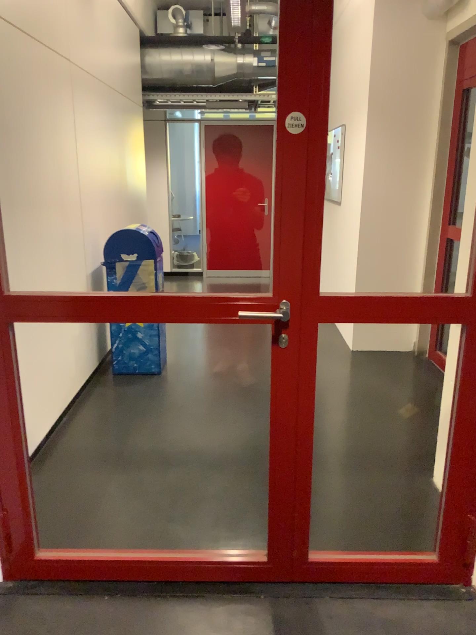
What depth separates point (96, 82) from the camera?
12.9 ft

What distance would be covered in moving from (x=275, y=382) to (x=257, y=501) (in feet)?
3.12

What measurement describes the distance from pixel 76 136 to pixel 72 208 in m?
0.50

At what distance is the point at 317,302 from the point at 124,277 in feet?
7.89

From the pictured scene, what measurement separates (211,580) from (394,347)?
3004mm

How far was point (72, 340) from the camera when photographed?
3.45 m

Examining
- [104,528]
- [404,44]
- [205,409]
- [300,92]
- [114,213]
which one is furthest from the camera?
[114,213]

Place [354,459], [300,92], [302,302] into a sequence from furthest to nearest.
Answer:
[354,459], [302,302], [300,92]

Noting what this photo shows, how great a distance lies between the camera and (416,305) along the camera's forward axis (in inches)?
64.4

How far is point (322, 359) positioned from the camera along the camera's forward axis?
13.8ft

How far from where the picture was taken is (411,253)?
4.33 metres

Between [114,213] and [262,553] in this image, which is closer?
[262,553]

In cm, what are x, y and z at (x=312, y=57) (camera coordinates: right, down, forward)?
(21, -73, 148)

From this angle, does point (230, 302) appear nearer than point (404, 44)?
Yes

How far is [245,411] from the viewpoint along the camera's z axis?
11.2ft

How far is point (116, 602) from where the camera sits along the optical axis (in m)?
1.86

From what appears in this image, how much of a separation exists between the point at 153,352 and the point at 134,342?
167 millimetres

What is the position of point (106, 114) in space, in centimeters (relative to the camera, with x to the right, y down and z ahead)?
(-106, -162, 421)

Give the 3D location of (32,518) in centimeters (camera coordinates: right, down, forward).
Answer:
(-77, 76, 196)

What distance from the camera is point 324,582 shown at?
1.95 meters

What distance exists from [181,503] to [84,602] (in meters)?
0.65

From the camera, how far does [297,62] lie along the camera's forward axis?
4.91 ft

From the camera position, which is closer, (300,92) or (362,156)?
(300,92)
